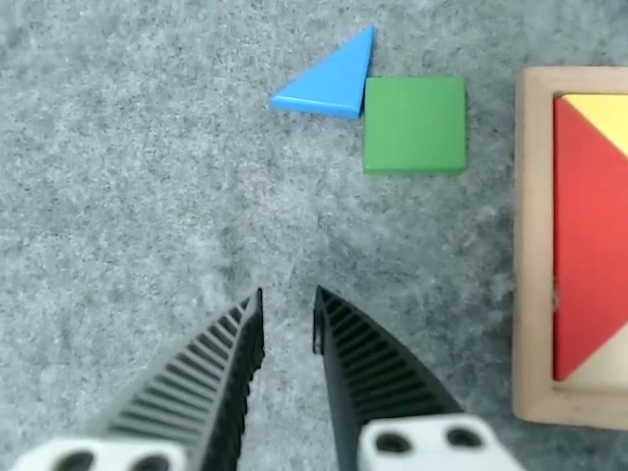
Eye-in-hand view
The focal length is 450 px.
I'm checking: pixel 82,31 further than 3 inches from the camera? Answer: Yes
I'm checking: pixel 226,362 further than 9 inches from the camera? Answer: No
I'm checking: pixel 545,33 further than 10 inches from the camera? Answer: No
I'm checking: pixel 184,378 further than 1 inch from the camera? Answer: Yes
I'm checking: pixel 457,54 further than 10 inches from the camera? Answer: No
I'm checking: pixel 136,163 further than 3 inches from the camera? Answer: Yes
